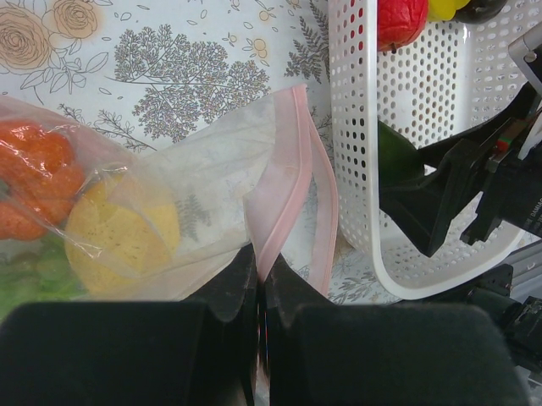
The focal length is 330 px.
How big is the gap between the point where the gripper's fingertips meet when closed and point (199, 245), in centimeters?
17.3

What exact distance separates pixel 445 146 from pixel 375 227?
113 mm

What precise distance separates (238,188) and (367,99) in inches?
5.35

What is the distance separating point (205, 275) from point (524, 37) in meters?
0.288

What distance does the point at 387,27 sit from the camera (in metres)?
0.270

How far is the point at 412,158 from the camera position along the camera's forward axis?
32.6 cm

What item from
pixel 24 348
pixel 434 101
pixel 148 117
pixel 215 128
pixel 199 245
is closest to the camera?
pixel 24 348

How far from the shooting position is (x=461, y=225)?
415 millimetres

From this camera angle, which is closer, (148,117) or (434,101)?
(148,117)

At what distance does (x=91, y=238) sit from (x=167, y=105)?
12.1 centimetres

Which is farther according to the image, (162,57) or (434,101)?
(434,101)

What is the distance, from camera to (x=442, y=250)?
0.386m

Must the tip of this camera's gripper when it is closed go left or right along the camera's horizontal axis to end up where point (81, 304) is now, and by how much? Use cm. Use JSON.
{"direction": "left", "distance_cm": 1.7}

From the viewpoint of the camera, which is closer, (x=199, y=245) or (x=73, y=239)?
(x=73, y=239)

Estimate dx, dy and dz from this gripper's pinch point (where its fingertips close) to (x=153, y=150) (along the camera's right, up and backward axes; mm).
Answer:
(-90, 64, -125)

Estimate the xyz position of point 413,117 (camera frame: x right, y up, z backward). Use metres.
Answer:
(0.170, 0.101, -0.375)

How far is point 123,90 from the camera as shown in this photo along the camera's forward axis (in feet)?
0.835

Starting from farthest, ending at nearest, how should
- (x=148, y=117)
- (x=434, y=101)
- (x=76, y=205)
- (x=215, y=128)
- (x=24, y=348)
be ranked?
(x=434, y=101) > (x=215, y=128) > (x=148, y=117) > (x=76, y=205) > (x=24, y=348)

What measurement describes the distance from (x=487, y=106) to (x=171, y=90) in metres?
0.357

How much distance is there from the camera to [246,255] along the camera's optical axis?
117 mm

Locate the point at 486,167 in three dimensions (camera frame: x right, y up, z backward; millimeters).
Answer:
(141, 25, -209)

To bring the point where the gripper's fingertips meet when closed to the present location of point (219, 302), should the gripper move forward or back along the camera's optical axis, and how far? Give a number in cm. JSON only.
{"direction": "back", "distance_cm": 7.3}

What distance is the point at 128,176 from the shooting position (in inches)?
10.46

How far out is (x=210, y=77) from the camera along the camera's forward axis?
0.916ft

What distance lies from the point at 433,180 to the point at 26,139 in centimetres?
28.1

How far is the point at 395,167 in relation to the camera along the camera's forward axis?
0.317 metres

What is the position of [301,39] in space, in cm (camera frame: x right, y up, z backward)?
(3.5, 15.4, -30.4)
